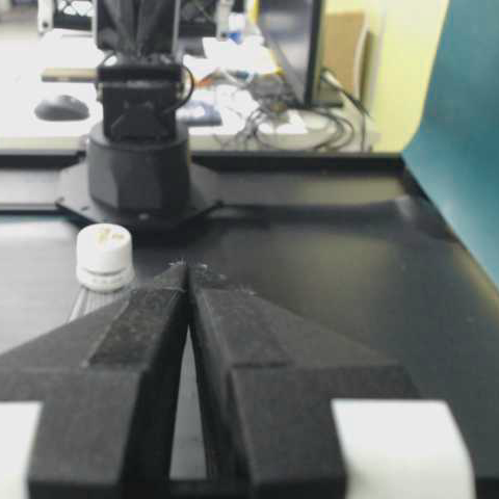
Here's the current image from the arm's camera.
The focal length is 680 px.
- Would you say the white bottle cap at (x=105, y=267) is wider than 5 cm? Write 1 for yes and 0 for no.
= 0
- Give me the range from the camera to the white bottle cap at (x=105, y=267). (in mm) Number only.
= 322
